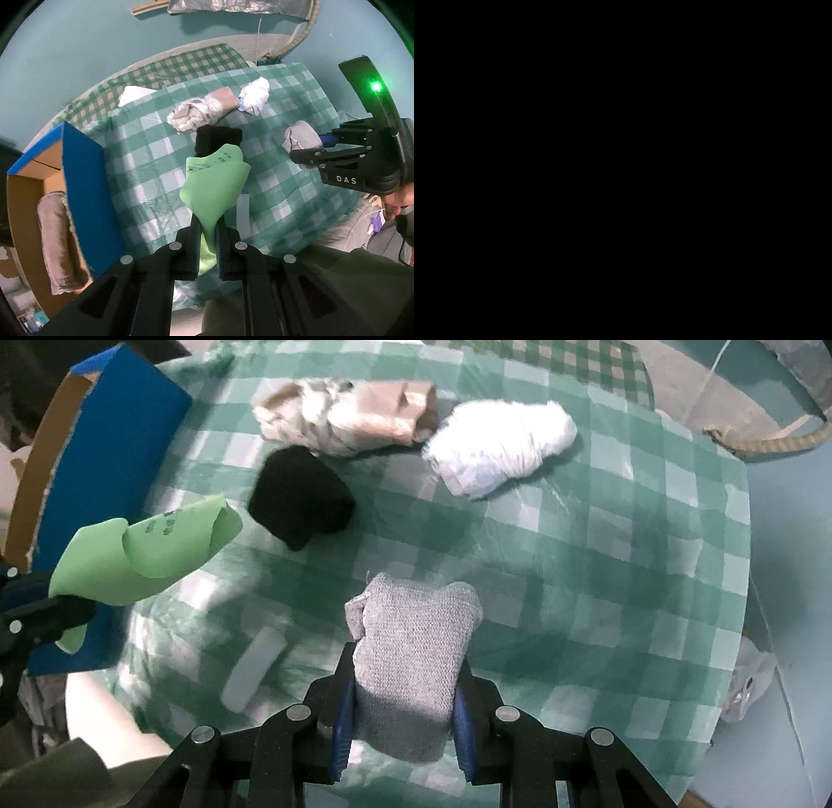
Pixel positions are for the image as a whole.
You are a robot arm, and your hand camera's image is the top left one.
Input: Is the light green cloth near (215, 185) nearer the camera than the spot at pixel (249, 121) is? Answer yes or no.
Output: yes
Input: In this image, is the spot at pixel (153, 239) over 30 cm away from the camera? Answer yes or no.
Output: no
